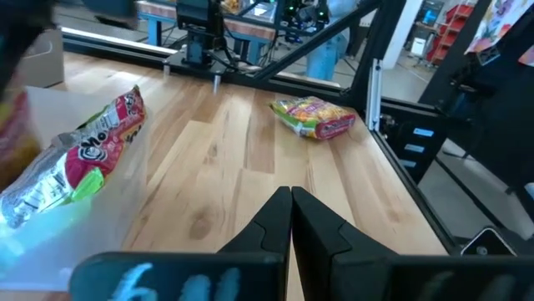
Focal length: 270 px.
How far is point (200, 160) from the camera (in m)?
0.330
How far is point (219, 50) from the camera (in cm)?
61.4
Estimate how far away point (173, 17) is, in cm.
147.0
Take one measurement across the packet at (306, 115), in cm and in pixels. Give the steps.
Real span ≈ 13.3 cm
Edges: (272, 102), (344, 131)
Apparent span = √((344 - 272)² + (131 - 102)²) = 78 px
